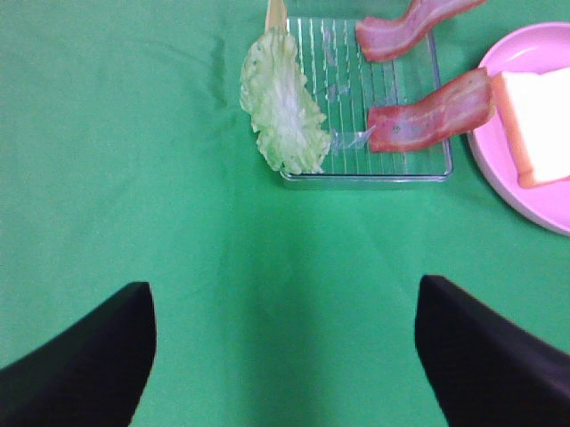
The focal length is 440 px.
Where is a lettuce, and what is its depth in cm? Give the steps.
Location: (288, 117)
Edges: (255, 41), (307, 173)
Size in the image = √((307 - 255)² + (173 - 41)²) = 142 px
Actual size ≈ 10.2 cm
Distance = focal length · actual size / size in the image = 440 · 10.2 / 142 = 31.6 cm
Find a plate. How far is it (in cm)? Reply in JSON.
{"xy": [537, 48], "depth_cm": 42.7}
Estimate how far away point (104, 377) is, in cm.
9.0
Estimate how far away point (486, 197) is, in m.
0.39
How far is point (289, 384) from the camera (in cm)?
32.8
